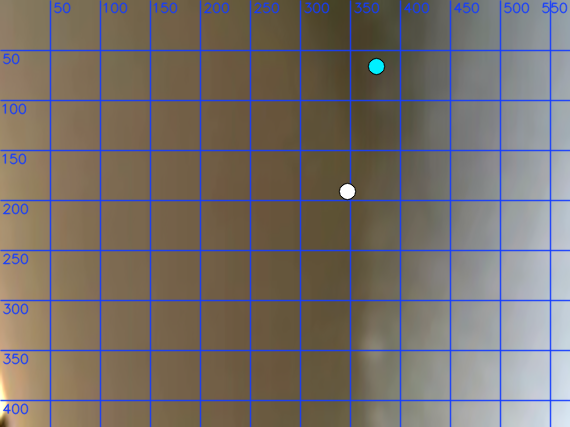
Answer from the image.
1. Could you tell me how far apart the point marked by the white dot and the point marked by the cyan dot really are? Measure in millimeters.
8 mm
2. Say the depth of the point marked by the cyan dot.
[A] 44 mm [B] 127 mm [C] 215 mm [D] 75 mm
A
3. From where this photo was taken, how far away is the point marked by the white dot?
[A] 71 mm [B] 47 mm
B
